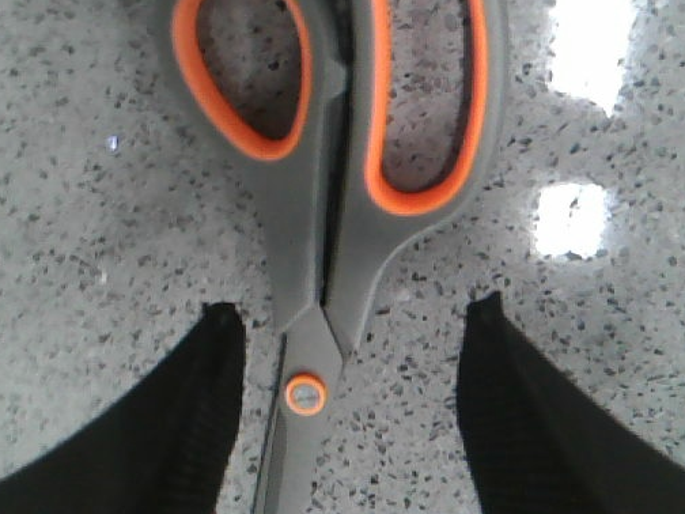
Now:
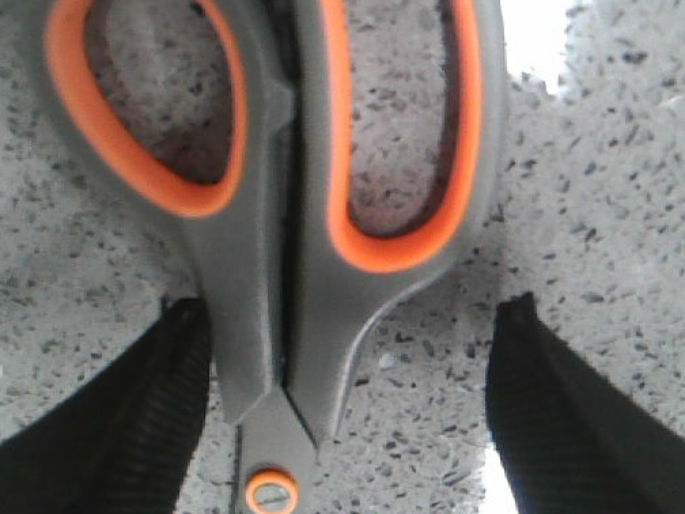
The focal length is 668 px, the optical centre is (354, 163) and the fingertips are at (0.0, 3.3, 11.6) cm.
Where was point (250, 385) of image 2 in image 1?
[296, 298]
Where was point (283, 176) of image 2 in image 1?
[334, 135]
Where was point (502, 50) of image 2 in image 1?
[507, 50]
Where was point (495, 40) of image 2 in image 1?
[501, 41]
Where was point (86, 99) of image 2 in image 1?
[193, 68]
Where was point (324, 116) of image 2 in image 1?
[368, 91]
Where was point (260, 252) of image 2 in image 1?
[312, 192]
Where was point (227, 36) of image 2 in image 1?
[301, 24]
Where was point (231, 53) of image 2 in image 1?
[303, 37]
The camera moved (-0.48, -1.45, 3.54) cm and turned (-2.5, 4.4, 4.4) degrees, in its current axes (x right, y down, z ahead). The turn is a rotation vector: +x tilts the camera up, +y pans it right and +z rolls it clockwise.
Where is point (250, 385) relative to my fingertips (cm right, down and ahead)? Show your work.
Match in image 1: (296, 298)
Lens distortion: small
Corrected for the turn = (296, 298) rotated by (2.5, -4.4, -4.4) degrees = (254, 275)
Shift in y = 275 - 385 = -110 px
Pixels from centre = 275 - 163 = 112 px
Depth = (focal length · move down - pixels from centre · move ahead) / shift = (668 · (-1.45) - 112 · 3.54) / (-110) = (-968.6 - 396.48) / (-110) = -1365.08 / (-110) = 12.4 cm
Right of the camera = (x - centre x) · depth / focal length = (250 - 354) · 12.4 / 668 = -1.9 cm
Down from the camera = (y - centre y) · depth / focal length = (385 - 163) · 12.4 / 668 = 4.1 cm
From the fingertips = (right, down, depth) - fingertips = (-1.9, 4.1, 12.4) - (0.0, 3.3, 11.6) = (-1.9, 0.8, 0.8) cm
Between the fingers? maybe
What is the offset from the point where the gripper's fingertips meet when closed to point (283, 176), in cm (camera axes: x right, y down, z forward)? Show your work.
Match in image 1: (334, 135)
Lens distortion: small
Corrected for the turn = (334, 135) rotated by (2.5, -4.4, -4.4) degrees = (279, 109)
Shift in y = 109 - 176 = -67 px
Pixels from centre = 109 - 163 = -54 px
Depth = (focal length · move down - pixels from centre · move ahead) / shift = (668 · (-1.45) - (-54) · 3.54) / (-67) = (-968.6 - (-191.16)) / (-67) = -777.44 / (-67) = 11.6 cm
Right of the camera = (x - centre x) · depth / focal length = (283 - 354) · 11.6 / 668 = -1.2 cm
Down from the camera = (y - centre y) · depth / focal length = (176 - 163) · 11.6 / 668 = 0.2 cm
From the fingertips = (right, down, depth) - fingertips = (-1.2, 0.2, 11.6) - (0.0, 3.3, 11.6) = (-1.2, -3.1, 0.0) cm
Between the fingers? no
